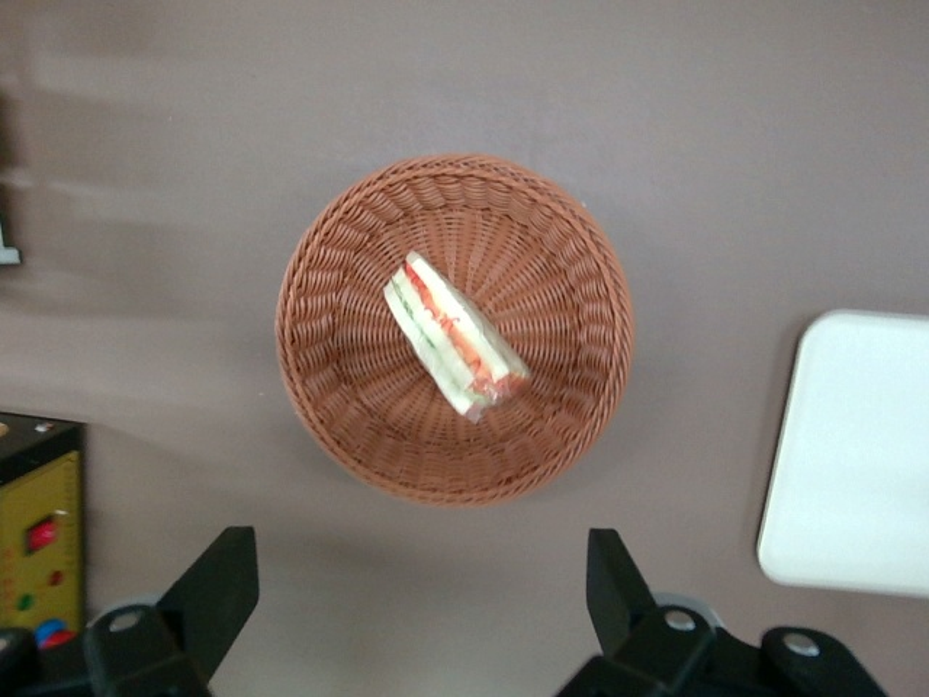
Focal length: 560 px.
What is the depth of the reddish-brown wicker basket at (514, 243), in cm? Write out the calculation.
True span ≈ 28.9 cm
Opposite edges: (277, 331), (632, 331)
Apparent span = 632 - 277 = 355 px
Depth = focal length · true span / apparent span = 560 · 28.9 / 355 = 45.6 cm
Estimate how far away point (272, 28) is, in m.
0.468
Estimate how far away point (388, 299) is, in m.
0.470
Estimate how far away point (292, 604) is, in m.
0.572
